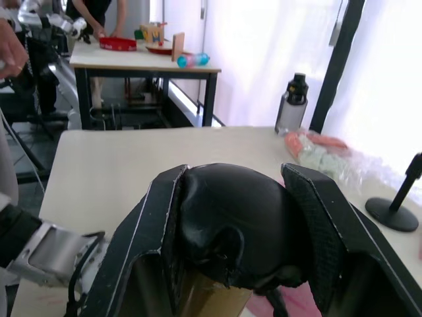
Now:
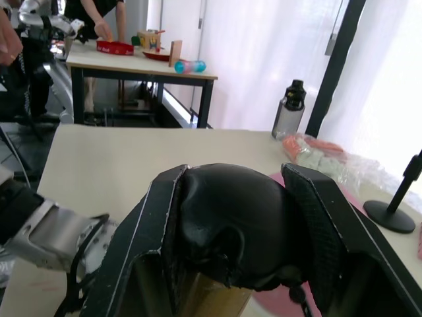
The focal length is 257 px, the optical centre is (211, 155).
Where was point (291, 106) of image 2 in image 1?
[294, 101]
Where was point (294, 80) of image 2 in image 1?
[296, 74]
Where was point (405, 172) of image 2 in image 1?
[408, 171]
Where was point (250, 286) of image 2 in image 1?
on the gripper
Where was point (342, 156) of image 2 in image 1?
[345, 152]
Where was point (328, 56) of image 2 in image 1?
[331, 47]
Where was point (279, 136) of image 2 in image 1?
[281, 133]
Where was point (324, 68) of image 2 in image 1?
[328, 59]
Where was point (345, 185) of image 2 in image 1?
[347, 183]
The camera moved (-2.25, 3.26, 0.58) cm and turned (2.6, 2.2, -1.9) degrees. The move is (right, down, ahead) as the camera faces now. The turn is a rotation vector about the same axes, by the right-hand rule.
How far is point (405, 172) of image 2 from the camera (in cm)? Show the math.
In image 1: (408, 171)
Lens distortion: small
With the camera's turn undone = (408, 171) rotated by (-2.6, -2.2, 1.9) degrees = (393, 188)
Disparity in y = 188 - 172 = 16 px
Pixels from centre = 188 - 155 = 33 px
Depth = (focal length · move down - pixels from centre · move ahead) / disparity = (257 · 3.26 - 33 · 0.58) / 16 = (837.82 - 19.14) / 16 = 818.68 / 16 = 51.2 cm
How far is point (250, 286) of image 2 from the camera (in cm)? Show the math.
In image 1: it moves with the camera, so can't triangulate
Depth ≈ 6.2 cm
